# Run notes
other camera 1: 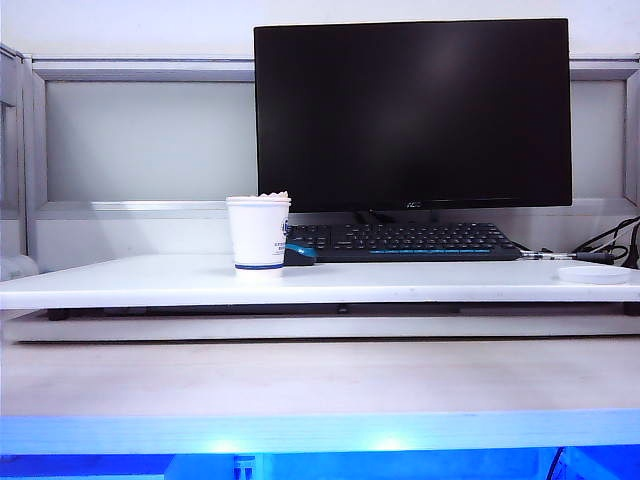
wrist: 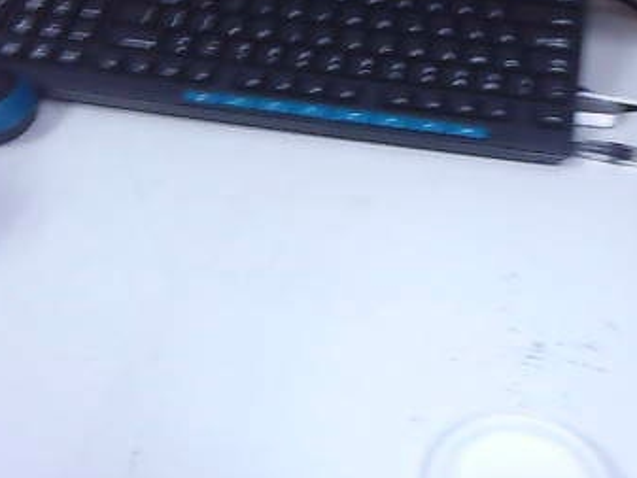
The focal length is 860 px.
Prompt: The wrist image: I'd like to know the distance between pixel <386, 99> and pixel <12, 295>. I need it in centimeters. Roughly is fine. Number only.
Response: 23

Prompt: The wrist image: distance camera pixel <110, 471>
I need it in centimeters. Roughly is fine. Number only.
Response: 34

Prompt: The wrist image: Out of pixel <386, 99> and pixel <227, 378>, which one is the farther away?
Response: pixel <386, 99>

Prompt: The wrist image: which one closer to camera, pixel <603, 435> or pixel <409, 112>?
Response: pixel <603, 435>

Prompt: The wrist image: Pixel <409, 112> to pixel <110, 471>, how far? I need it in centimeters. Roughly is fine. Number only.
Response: 26

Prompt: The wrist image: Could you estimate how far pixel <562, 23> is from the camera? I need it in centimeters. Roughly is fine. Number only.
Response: 52

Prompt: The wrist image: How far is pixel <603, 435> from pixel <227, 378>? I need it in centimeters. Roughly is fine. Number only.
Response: 16

